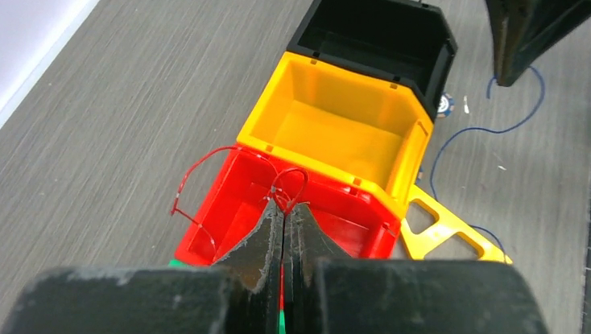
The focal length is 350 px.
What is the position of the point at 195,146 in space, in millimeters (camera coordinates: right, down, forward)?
(-123, -25, 428)

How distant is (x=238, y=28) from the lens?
0.497 m

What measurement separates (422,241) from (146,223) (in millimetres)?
303

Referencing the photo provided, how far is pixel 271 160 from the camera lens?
33.1 centimetres

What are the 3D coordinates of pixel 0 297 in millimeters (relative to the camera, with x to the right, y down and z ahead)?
(-315, 139, 369)

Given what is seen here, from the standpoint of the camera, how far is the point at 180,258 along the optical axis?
0.297 metres

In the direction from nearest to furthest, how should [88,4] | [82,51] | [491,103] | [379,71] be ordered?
1. [379,71]
2. [491,103]
3. [82,51]
4. [88,4]

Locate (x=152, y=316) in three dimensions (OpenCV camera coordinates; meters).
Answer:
(-0.013, 0.013, 0.031)

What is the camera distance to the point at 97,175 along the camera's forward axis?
0.419 metres

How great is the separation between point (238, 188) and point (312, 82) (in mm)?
146

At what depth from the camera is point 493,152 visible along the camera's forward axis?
41.0cm

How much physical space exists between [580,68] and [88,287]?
591 mm

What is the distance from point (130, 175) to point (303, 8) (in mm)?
334

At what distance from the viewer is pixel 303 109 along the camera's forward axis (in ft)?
1.437

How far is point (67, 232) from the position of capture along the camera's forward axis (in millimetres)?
393

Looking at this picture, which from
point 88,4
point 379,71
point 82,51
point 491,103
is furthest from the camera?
point 88,4

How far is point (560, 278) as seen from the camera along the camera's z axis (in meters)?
0.354

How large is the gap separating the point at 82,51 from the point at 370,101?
0.413 metres

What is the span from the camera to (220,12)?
0.510 metres

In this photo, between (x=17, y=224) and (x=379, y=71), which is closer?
(x=379, y=71)

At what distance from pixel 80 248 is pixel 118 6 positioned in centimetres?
36.4

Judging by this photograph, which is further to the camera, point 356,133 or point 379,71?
point 356,133

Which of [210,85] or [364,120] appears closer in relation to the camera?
[364,120]
